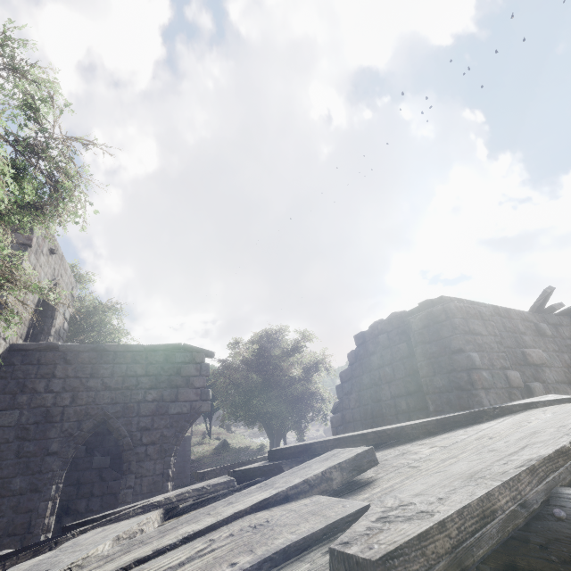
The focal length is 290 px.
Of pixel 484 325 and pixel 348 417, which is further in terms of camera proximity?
pixel 348 417

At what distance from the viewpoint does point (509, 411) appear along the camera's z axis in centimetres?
284

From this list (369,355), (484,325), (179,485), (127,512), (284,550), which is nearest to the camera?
(284,550)

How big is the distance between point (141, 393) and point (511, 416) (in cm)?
988

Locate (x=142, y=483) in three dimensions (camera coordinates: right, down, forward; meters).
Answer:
(-4.19, 5.78, 8.35)

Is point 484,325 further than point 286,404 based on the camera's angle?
No

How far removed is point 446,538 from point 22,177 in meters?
5.15

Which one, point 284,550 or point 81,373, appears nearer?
point 284,550

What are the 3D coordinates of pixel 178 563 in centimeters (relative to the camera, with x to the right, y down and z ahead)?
(-42, 110, 113)

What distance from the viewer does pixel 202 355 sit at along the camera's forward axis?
10.7 m

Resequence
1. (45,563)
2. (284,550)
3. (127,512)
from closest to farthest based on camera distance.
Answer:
(284,550) < (45,563) < (127,512)

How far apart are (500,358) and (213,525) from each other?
6.79 m

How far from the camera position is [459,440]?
2.27 meters

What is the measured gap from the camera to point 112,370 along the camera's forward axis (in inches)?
370

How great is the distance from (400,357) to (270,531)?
7.32 m

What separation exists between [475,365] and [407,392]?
7.54 ft

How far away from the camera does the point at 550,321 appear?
8.36m

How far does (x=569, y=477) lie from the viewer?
115 cm

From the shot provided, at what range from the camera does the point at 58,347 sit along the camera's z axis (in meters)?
9.09

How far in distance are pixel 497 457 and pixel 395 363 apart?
689 centimetres

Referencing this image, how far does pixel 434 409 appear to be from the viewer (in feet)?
20.4

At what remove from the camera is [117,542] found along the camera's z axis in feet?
5.65

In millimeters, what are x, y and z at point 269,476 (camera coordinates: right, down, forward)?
(-174, 2131, 3180)
